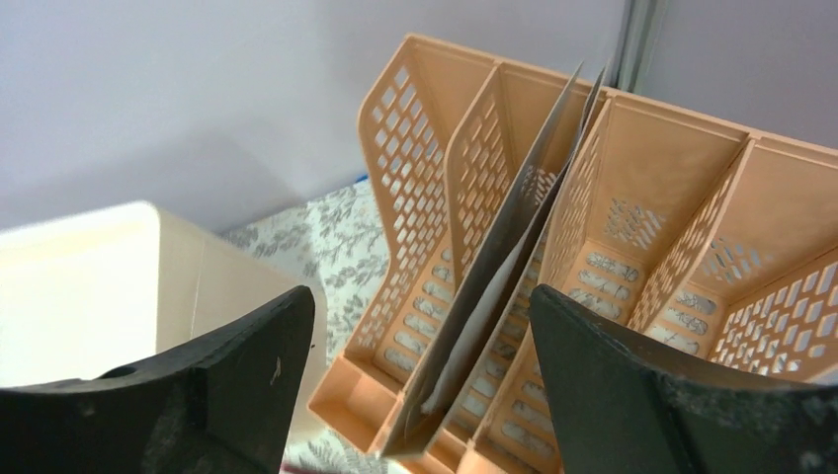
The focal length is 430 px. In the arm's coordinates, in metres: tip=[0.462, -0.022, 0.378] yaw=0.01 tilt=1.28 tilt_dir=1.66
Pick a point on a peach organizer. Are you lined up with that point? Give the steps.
Peach organizer: pixel (658, 227)
Spot straight below the gripper: (504, 374)
Offset right in the image ~ 0.150 m
Offset up in the image ~ 0.120 m
Image right, in the arm's axes = (cos(yaw), sin(yaw)) = (cos(0.01), sin(0.01)) = (1.000, 0.010)
Image up, in the arm's axes = (-sin(yaw), cos(yaw)) = (-0.010, 1.000)
Move = offset right * image right + offset up * image up = 0.150 * (1.000, 0.010) + 0.120 * (-0.010, 1.000) = (0.149, 0.121) m
New position = tip + move = (0.462, -0.022) + (0.149, 0.121) = (0.611, 0.099) m
Distance to move = sqrt(0.149**2 + 0.121**2) = 0.192 m
Lined up (within 0.02 m)? 0.192 >= 0.02, so no
